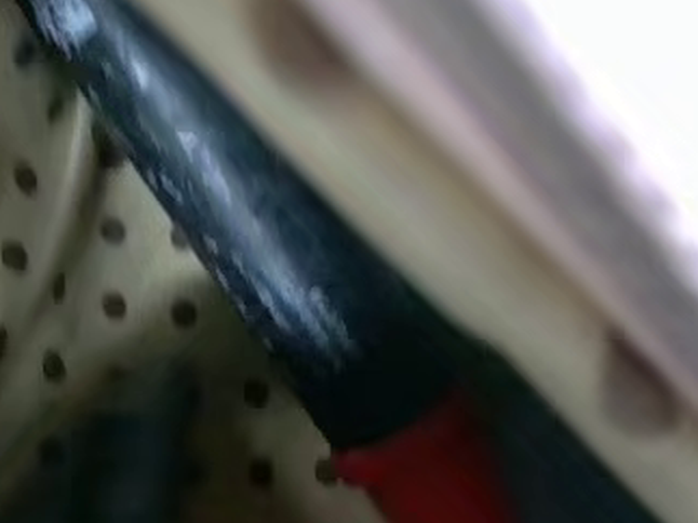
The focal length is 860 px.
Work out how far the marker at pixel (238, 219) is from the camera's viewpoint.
8.6 cm
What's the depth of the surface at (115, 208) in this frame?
9.6 cm
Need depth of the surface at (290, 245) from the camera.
8.5 cm
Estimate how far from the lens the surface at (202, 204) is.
8.6 cm
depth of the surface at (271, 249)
8.6 cm
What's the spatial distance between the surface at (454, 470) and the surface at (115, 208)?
4.7 cm
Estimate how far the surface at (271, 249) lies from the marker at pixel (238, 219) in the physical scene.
0.4 cm
